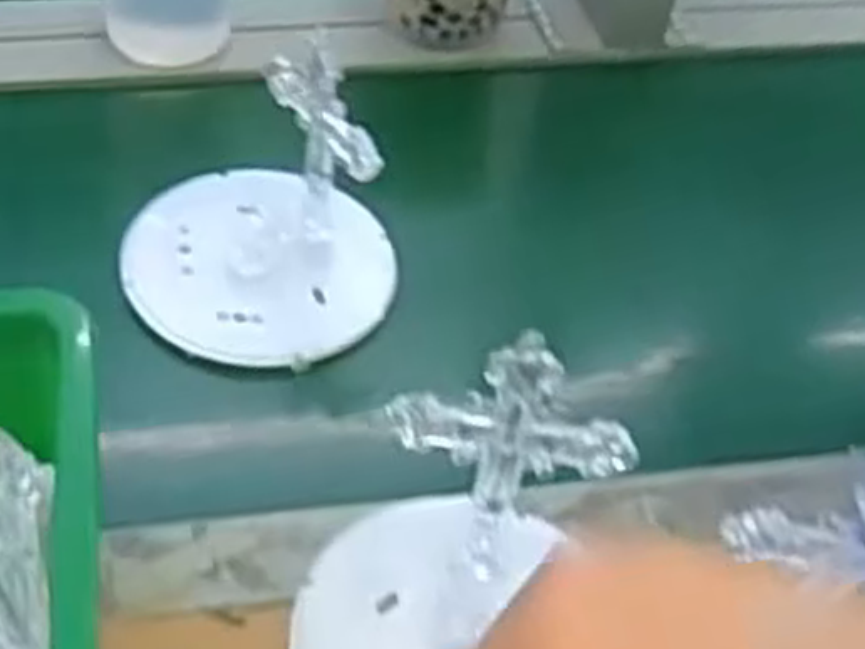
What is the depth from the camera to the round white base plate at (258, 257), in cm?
62.7
